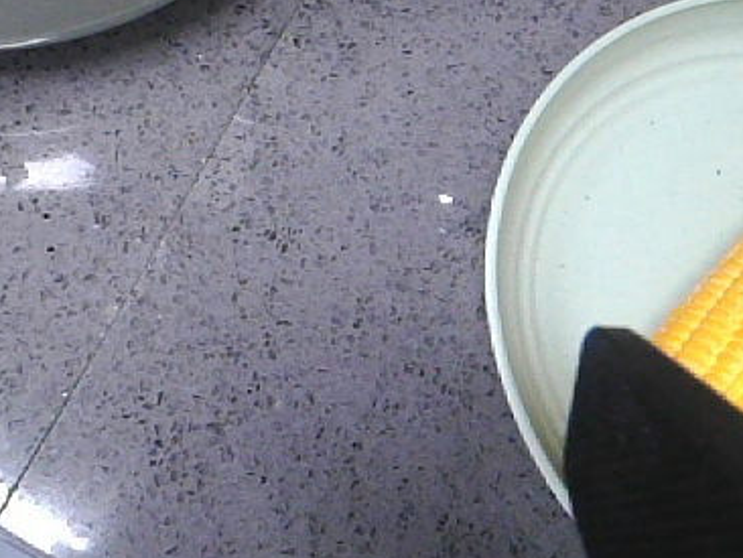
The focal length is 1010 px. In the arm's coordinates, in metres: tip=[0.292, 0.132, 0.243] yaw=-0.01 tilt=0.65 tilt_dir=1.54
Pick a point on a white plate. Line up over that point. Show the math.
White plate: at (664, 138)
Going straight down, the gripper lands at: (258, 425)
Error right in the picture ≈ 0.127 m
Error up in the picture ≈ 0.090 m
Picture right, in the arm's axes = (cos(yaw), sin(yaw)) = (cos(-0.01), sin(-0.01)) = (1.000, -0.010)
Picture up, in the arm's axes = (-sin(yaw), cos(yaw)) = (0.010, 1.000)
Move = error right · picture right + error up · picture up = 0.127 · (1.000, -0.010) + 0.090 · (0.010, 1.000) = (0.128, 0.089) m
New position = tip + move = (0.292, 0.132) + (0.128, 0.089) = (0.420, 0.221) m
Distance to move = √(0.128² + 0.089²) = 0.156 m
Already lined up (within 0.02 m)? 0.156 ≥ 0.02, so no
